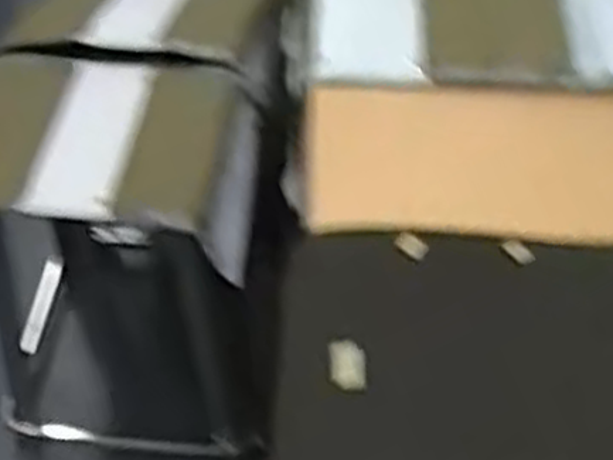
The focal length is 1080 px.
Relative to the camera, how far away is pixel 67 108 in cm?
118.2

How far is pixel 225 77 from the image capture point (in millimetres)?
1217

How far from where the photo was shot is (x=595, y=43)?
897 mm

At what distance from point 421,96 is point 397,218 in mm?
127

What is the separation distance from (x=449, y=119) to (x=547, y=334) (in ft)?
0.704

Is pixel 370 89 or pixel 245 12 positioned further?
pixel 245 12

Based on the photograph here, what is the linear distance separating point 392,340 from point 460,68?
0.273 meters

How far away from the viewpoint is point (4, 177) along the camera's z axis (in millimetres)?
1144

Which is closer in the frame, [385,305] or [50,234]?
[385,305]

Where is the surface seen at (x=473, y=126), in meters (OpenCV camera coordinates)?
(0.130, -0.081, 0.856)

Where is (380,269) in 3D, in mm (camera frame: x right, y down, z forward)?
(50, 27, 754)

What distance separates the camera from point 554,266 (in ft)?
2.480

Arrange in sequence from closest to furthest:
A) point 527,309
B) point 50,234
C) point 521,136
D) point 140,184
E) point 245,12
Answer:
point 527,309 < point 521,136 < point 140,184 < point 245,12 < point 50,234

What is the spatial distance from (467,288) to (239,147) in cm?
51.4

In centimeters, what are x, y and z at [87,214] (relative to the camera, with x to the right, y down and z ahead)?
(-22.8, -1.6, 111.4)

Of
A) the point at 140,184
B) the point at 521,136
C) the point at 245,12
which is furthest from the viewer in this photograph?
the point at 245,12

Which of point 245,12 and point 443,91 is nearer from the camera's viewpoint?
point 443,91

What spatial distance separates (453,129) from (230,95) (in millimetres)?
404

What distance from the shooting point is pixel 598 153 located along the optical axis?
0.831 m

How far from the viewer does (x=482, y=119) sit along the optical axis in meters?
0.862

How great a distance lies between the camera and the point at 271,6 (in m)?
1.415

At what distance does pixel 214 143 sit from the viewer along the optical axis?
1.173 m

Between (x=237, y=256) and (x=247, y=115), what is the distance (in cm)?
16.0
